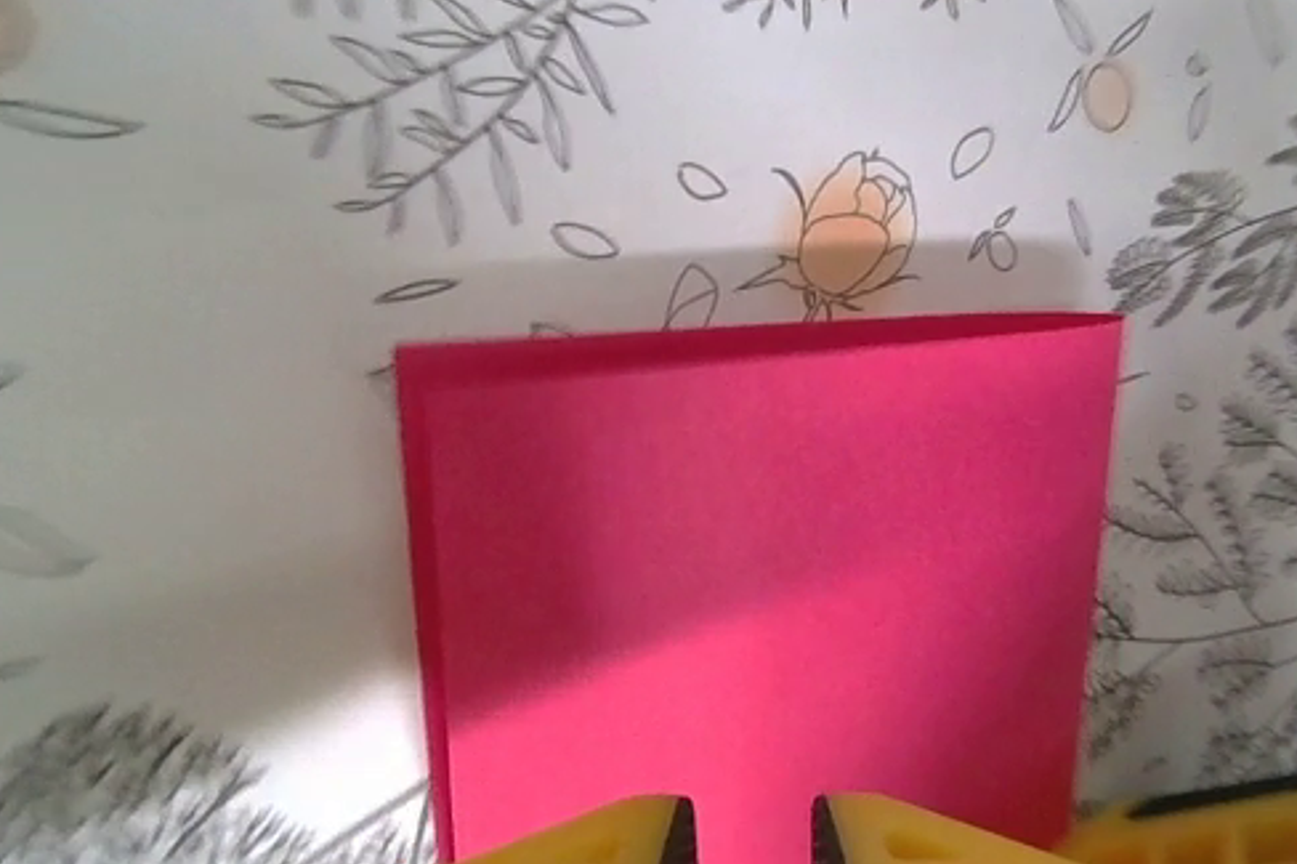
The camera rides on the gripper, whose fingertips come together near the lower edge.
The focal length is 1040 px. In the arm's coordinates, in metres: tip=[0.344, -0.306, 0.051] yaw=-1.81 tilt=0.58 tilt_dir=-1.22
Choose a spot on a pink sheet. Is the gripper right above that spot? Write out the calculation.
Pink sheet: pixel (750, 564)
Where the gripper would land: (638, 737)
Gap right in the picture: about 0.014 m
Gap up in the picture: about 0.019 m
Picture right, in the arm's axes = (cos(yaw), sin(yaw)) = (cos(-1.81), sin(-1.81)) = (-0.237, -0.972)
Picture up, in the arm's axes = (-sin(yaw), cos(yaw)) = (0.972, -0.237)
Move = gap right * picture right + gap up * picture up = 0.014 * (-0.237, -0.972) + 0.019 * (0.972, -0.237) = (0.015, -0.018) m
Goal = tip + move = (0.344, -0.306) + (0.015, -0.018) = (0.359, -0.324) m
Length of the move = sqrt(0.015^2 + (-0.018)^2) = 0.023 m
Lined up (within 0.02 m)? 0.023 >= 0.02, so no
